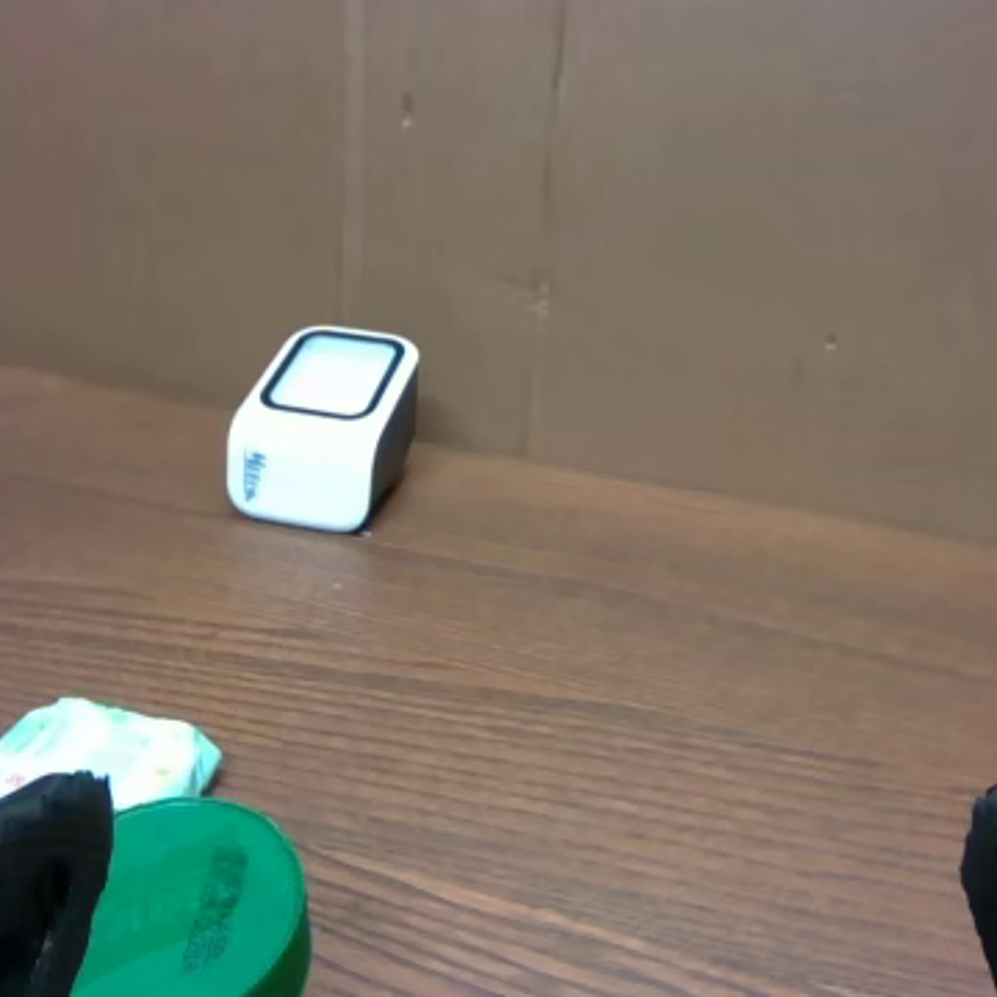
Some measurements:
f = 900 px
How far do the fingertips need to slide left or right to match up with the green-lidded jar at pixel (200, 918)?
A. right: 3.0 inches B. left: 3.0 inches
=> B
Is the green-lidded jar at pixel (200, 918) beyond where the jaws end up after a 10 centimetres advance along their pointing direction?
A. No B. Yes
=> A
